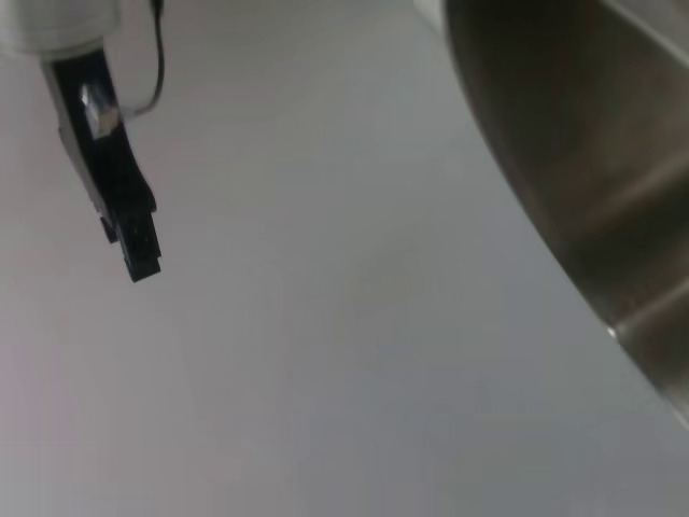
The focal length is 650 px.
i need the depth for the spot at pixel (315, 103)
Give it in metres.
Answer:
Roughly 0.441 m from the viewpoint.
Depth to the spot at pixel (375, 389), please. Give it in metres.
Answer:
Looks like 0.433 m.
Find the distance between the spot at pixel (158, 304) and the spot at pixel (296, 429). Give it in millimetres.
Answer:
Approximately 121 mm.
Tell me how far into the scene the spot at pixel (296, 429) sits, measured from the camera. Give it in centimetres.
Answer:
I'd estimate 42.8 cm.
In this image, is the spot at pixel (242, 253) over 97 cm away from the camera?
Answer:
no
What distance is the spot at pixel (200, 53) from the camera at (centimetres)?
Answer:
43.8 cm or so.
